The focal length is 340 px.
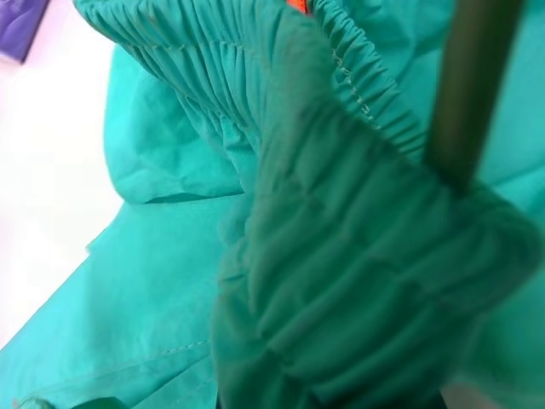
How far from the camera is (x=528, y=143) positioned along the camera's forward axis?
110 mm

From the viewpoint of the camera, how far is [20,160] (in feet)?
1.04

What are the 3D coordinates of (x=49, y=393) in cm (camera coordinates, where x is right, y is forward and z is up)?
(-10.7, 15.8, -9.0)

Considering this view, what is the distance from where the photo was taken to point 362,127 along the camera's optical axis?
8.1 cm

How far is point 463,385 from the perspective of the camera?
110 millimetres

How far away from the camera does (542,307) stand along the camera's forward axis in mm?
93

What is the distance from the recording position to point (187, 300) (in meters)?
0.14

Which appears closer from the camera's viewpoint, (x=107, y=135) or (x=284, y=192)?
(x=284, y=192)

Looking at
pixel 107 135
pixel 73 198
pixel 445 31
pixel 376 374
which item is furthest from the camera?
pixel 73 198

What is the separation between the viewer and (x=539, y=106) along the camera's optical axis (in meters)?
0.11

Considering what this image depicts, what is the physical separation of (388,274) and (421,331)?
0.01 m

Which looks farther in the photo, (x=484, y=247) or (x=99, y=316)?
(x=99, y=316)

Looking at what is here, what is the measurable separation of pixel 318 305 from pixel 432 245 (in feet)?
0.10

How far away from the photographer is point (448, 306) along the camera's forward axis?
72 mm

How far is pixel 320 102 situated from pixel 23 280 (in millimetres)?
301

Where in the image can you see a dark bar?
[469, 86]

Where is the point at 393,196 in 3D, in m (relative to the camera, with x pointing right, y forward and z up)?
(0.029, 0.080, 0.002)

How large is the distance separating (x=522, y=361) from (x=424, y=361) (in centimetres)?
6.0
